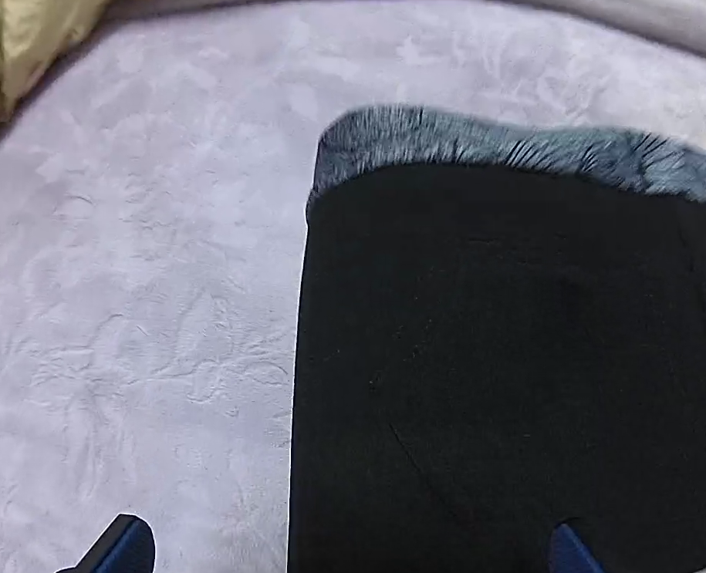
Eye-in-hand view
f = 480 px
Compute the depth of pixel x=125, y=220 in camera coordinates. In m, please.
approximately 0.255 m
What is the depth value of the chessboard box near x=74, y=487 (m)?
chessboard box not visible
